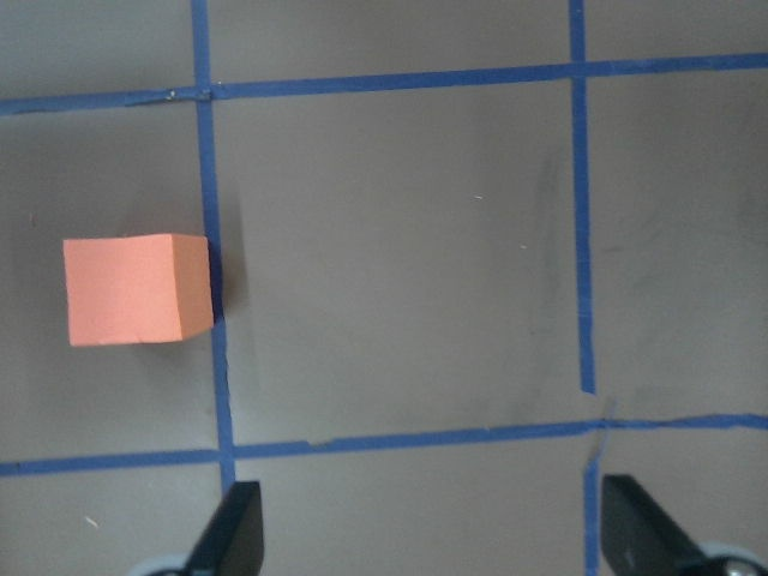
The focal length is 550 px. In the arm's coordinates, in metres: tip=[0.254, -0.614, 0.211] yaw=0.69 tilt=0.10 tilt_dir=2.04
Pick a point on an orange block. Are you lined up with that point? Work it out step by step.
Orange block: at (139, 288)
Where the gripper would land: (399, 376)
Gap right in the image ≈ -0.145 m
Gap up in the image ≈ 0.061 m
Image right, in the arm's axes = (cos(yaw), sin(yaw)) = (cos(0.69), sin(0.69)) = (0.771, 0.637)
Image up, in the arm's axes = (-sin(yaw), cos(yaw)) = (-0.637, 0.771)
Move = gap right * image right + gap up * image up = -0.145 * (0.771, 0.637) + 0.061 * (-0.637, 0.771) = (-0.151, -0.045) m
Target = tip + move = (0.254, -0.614) + (-0.151, -0.045) = (0.103, -0.659) m
Length of the move = sqrt((-0.151)^2 + (-0.045)^2) = 0.158 m
Lined up (within 0.02 m)? 0.158 >= 0.02, so no
